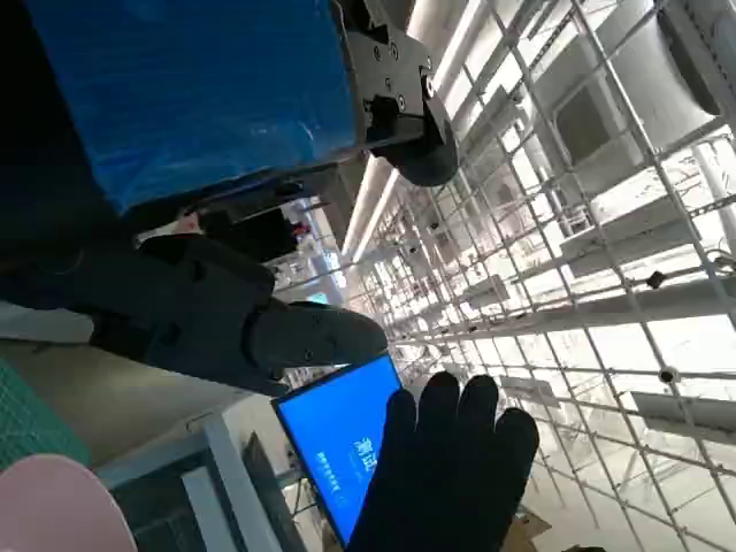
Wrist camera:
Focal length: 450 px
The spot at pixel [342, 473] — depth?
Estimated at 111.9 cm.
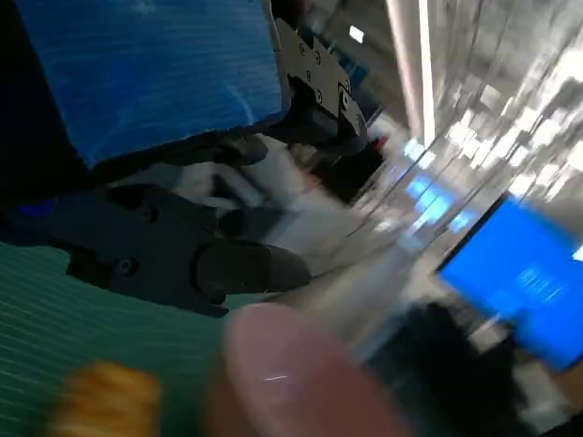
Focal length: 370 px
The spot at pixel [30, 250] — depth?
Estimated at 34.7 cm.
